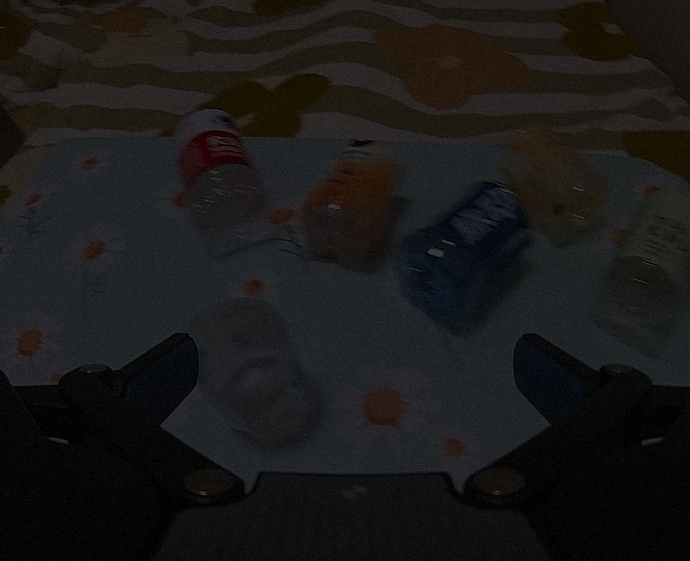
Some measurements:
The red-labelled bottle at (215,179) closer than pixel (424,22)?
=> yes
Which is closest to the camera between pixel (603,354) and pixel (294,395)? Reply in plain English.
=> Pixel (294,395), it seems.
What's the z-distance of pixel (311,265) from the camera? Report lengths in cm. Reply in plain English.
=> Approximately 37.7 centimeters.
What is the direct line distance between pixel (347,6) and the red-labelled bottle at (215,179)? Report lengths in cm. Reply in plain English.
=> About 75.8 centimeters, straight-line.
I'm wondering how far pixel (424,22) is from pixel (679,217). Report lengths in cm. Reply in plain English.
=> 80.1 centimeters
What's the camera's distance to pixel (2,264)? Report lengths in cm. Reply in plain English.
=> The camera is 39.6 centimeters from pixel (2,264).
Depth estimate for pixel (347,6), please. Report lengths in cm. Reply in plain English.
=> About 92.4 centimeters.
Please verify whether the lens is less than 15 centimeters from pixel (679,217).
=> no
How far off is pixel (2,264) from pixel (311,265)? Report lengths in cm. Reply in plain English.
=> Roughly 30.7 centimeters in a straight line.
